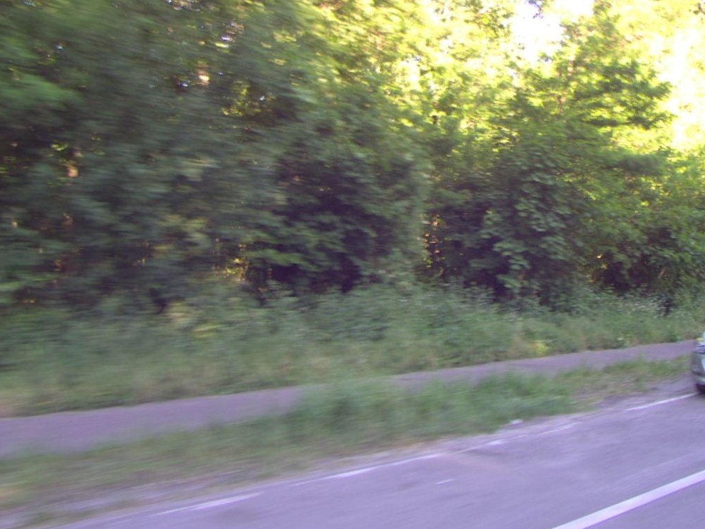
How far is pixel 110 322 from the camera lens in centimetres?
919

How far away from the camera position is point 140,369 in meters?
8.92

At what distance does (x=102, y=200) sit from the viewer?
10172 millimetres

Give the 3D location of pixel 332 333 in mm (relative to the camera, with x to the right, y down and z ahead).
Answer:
(-342, 1137, 11828)

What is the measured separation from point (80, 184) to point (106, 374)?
2334mm

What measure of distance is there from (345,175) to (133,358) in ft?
18.1

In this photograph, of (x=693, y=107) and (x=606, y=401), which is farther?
(x=693, y=107)

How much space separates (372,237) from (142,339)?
23.5 ft

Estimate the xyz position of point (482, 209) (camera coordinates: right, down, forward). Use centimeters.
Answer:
(346, -140, 1872)

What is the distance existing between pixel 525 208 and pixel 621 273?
6.39m

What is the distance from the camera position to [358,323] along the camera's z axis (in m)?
11.5

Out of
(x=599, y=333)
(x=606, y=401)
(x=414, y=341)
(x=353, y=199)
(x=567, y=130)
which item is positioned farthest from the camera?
(x=599, y=333)

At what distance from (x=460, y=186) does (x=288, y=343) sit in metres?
7.77

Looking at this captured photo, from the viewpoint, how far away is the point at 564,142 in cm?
1690

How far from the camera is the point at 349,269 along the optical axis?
16405 mm

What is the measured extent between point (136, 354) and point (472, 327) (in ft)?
21.2

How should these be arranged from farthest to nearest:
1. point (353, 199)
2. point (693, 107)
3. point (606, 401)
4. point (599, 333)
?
point (693, 107) → point (599, 333) → point (353, 199) → point (606, 401)

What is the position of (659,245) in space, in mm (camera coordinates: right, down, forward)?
(8555, -510, 19703)

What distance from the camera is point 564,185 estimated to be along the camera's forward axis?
54.1ft

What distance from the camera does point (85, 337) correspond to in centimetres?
878

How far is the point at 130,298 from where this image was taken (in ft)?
32.7

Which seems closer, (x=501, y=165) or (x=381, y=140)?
(x=381, y=140)

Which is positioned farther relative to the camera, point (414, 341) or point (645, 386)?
point (414, 341)
